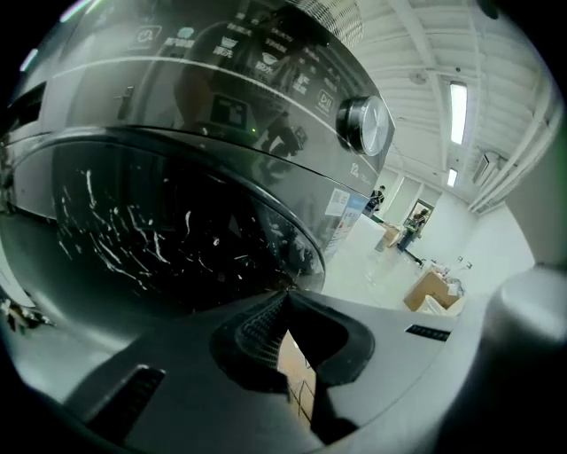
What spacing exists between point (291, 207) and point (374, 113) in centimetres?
12.9

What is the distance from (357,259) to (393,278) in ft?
2.85

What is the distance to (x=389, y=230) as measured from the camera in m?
3.28

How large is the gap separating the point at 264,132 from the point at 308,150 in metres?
0.04

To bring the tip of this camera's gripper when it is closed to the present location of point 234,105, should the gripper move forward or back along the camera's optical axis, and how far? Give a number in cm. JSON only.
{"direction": "back", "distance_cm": 5.0}

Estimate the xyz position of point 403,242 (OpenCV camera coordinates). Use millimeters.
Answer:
(3874, 551, 3494)

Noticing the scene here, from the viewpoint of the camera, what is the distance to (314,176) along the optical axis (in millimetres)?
116

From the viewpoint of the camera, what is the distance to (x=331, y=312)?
2.52 inches

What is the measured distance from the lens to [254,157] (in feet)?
0.28

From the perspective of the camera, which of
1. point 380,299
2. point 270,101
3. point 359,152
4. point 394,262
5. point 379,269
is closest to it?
point 270,101

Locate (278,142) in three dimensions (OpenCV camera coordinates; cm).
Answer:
(-0.4, -5.9, 8.6)

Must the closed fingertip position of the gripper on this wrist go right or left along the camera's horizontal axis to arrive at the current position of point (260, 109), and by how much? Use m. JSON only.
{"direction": "left", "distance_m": 0.023}

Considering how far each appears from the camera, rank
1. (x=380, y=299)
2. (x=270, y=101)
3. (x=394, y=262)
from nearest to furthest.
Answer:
1. (x=270, y=101)
2. (x=380, y=299)
3. (x=394, y=262)

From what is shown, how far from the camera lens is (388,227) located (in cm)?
335.6

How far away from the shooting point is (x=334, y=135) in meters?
0.10

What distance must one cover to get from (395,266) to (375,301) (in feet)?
5.72

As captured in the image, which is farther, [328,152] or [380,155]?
[380,155]

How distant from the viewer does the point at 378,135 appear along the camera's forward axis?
0.358 ft

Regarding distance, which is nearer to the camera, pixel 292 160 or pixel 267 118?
pixel 267 118

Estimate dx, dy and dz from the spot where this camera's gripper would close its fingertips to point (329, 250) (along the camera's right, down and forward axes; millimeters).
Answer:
(63, -14, 95)

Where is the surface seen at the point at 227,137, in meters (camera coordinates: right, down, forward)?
(-0.035, -0.053, 0.069)

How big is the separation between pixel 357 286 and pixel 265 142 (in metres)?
1.99

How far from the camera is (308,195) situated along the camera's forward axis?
124mm

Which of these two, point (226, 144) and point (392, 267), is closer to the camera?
point (226, 144)

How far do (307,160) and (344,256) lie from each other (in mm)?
2323

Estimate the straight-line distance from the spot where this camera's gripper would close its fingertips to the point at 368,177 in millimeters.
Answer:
173

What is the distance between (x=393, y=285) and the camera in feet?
5.97
